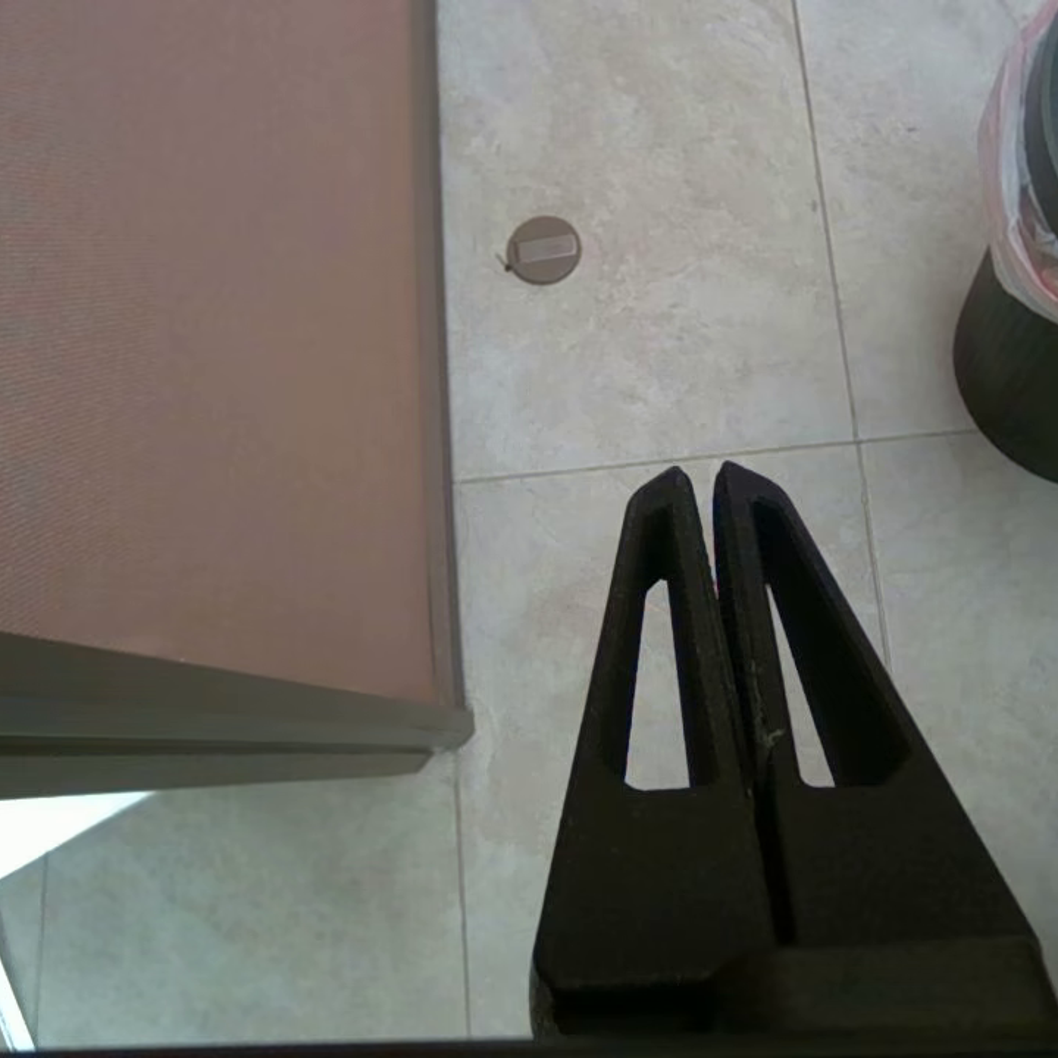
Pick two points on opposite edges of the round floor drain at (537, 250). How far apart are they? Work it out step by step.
Actual size ≈ 5.8 cm
Endpoints: (507, 250), (579, 250)
Size in the image = 579 − 507 = 72 px
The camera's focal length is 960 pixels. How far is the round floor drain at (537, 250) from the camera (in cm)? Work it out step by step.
Distance = focal length × actual size ÷ size in the image = 960 × 5.8 ÷ 72 = 77.3 cm
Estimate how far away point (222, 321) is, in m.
0.382
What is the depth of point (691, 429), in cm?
72.1
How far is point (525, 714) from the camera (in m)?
0.690
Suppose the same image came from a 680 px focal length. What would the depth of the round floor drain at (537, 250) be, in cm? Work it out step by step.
Distance = focal length × actual size ÷ size in the image = 680 × 5.8 ÷ 72 = 54.8 cm
